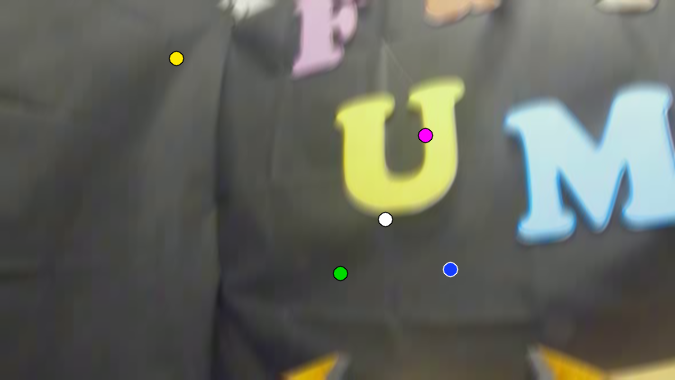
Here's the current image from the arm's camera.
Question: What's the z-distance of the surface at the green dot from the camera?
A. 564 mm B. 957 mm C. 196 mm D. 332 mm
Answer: B. 957 mm

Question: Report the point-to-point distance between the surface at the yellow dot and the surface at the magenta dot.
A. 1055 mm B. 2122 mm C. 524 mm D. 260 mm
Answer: A. 1055 mm

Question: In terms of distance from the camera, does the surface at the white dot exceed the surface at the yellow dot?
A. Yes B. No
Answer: B. No

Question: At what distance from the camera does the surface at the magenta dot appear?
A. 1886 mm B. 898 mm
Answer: B. 898 mm

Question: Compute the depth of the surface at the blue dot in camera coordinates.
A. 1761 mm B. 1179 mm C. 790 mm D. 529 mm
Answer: C. 790 mm

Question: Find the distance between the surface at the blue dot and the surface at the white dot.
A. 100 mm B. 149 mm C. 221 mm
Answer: C. 221 mm

